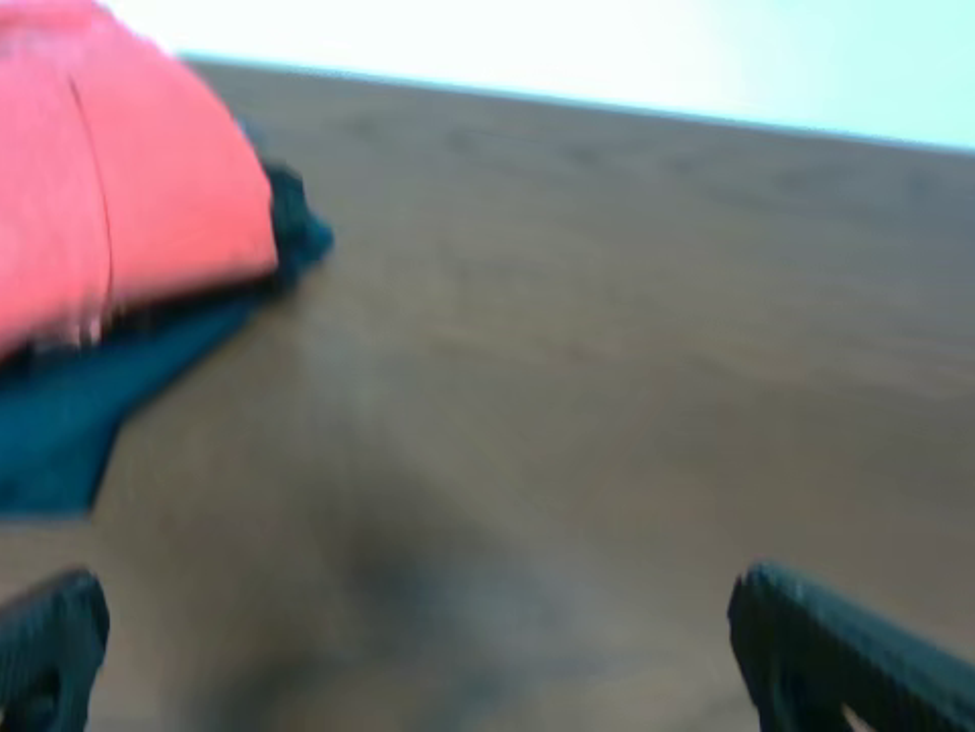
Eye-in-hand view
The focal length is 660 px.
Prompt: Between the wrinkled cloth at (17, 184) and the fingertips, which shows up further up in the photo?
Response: The wrinkled cloth at (17, 184)

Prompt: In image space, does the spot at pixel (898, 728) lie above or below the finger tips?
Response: Below

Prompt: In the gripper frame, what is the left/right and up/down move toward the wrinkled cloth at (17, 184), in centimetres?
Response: Left 15.3 centimetres / up 2.5 centimetres

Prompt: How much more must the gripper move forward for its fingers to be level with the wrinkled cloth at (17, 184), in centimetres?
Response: Approx. 18.2 centimetres

